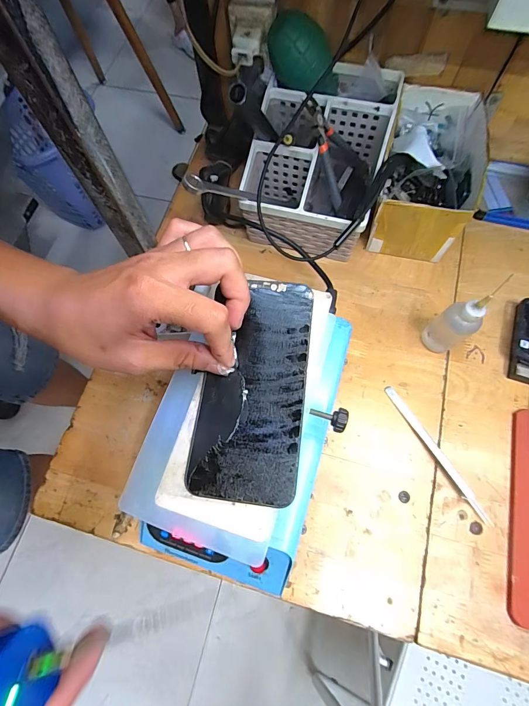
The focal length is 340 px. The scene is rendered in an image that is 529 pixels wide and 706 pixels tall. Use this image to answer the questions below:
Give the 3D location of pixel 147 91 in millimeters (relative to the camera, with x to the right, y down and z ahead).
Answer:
(-518, -1153, 1521)

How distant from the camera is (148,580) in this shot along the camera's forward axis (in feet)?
3.13

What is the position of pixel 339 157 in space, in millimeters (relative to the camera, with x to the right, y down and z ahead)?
(98, -254, 447)

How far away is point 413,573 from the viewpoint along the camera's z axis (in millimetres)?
325

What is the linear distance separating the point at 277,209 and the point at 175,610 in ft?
3.41

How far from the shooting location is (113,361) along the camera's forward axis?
0.23 m

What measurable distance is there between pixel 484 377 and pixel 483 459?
89mm

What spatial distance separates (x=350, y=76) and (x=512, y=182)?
254mm

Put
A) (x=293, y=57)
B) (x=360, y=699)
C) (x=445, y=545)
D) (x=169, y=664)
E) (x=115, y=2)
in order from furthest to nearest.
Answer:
(x=115, y=2), (x=169, y=664), (x=360, y=699), (x=293, y=57), (x=445, y=545)

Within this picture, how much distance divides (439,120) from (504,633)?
54.4cm

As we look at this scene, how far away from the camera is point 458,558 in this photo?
1.073 ft

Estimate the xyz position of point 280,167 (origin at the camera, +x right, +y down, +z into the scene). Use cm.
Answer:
(1.9, -22.5, 41.7)

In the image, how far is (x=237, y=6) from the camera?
0.36 metres

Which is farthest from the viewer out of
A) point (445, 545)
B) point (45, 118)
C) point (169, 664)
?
point (169, 664)

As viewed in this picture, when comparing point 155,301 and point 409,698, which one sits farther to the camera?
point 409,698

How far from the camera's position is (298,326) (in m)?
0.26

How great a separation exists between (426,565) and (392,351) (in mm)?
216

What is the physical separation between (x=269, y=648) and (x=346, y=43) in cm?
120.7

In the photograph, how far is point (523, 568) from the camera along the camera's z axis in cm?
31.8

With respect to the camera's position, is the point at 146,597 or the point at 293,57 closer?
the point at 293,57

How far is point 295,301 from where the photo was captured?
10.08 inches

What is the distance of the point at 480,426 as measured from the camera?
36.6cm

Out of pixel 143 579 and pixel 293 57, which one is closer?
pixel 293 57
